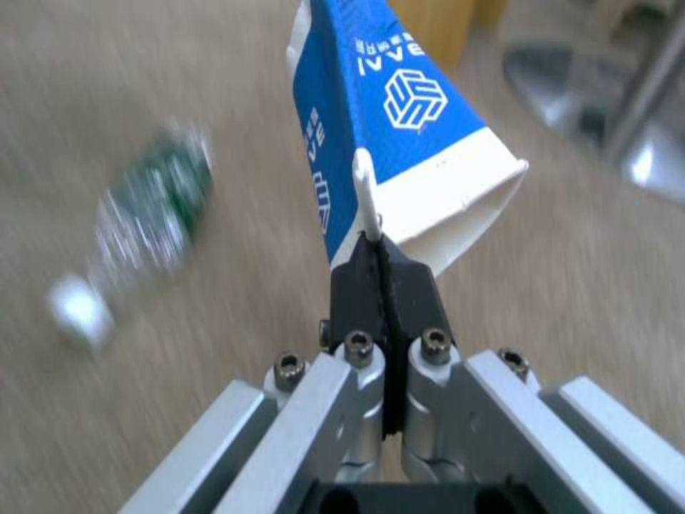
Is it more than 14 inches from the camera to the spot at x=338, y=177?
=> no
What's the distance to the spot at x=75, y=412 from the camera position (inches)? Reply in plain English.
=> In camera coordinates, the spot at x=75, y=412 has a depth of 9.7 inches.
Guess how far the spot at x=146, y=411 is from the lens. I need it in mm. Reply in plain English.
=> From the viewpoint of this photo, the spot at x=146, y=411 is 253 millimetres away.
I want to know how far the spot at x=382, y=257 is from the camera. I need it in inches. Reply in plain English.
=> The estimated depth of the spot at x=382, y=257 from the camera is 5.2 inches.
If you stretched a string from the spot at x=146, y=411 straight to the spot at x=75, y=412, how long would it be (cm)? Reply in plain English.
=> The spot at x=75, y=412 lies at a distance from the spot at x=146, y=411 of about 4.8 centimetres.
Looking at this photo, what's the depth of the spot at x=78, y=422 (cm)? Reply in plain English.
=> Looking through the camera, the spot at x=78, y=422 is about 24.3 centimetres away.
